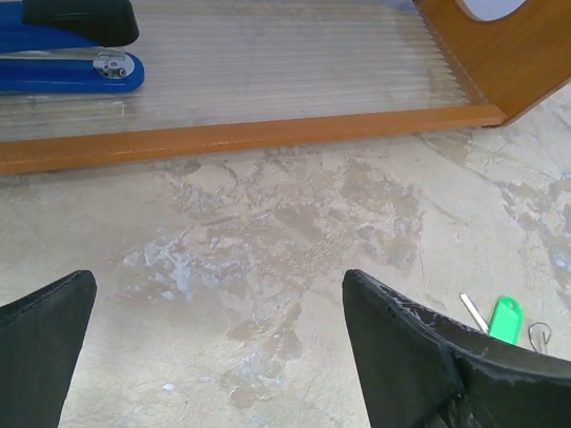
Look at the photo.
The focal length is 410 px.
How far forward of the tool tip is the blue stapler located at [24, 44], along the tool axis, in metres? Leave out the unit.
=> 0.166
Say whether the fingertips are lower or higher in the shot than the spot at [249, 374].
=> higher
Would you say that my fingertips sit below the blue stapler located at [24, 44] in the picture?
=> yes
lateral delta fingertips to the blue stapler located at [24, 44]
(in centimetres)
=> left 12.5
